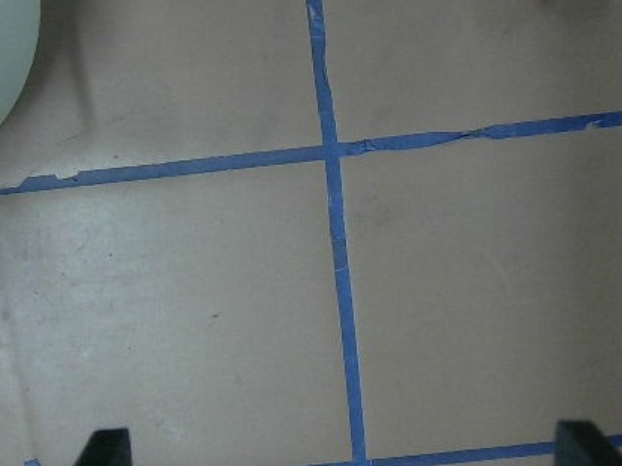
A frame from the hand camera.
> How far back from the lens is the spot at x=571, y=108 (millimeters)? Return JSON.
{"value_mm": 463}
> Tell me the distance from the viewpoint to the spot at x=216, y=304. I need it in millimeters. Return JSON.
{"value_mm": 494}
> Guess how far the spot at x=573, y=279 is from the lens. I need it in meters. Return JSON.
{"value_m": 0.493}
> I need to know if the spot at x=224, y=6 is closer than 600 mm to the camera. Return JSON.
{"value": true}
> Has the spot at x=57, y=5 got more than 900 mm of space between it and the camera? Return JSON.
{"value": false}
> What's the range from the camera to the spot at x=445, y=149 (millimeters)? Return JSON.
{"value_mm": 468}
